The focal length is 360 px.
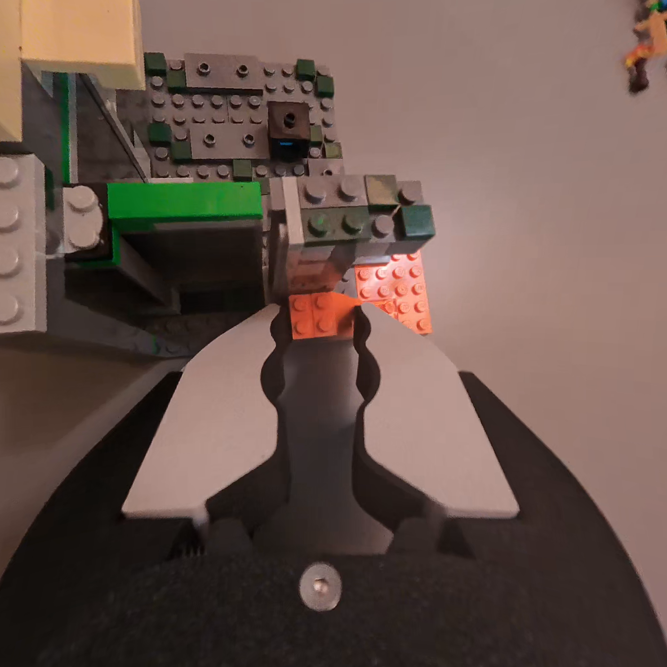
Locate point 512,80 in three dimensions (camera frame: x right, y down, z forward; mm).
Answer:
(94, -133, 194)

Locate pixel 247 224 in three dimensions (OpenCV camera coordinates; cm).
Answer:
(-2.0, -2.5, 8.4)

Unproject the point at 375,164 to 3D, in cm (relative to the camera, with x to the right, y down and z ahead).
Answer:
(1.9, -8.0, 17.2)

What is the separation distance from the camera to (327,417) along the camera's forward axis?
15.2 cm

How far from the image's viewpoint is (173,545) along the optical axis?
5.7 cm

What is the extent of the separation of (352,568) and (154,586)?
2.7cm

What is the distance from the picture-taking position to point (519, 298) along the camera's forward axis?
7.02 inches

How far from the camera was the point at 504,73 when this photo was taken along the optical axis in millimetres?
193

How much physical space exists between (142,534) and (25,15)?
0.299 feet

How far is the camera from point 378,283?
154mm

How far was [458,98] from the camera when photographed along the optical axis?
18.6 centimetres

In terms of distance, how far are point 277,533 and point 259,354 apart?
0.085 meters

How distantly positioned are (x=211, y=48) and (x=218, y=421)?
173 millimetres

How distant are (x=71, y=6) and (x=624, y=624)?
5.17 inches

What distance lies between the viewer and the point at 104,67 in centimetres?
6.6

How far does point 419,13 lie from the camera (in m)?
0.187

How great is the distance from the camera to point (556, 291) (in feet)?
0.600

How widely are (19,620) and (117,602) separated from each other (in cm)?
1.5
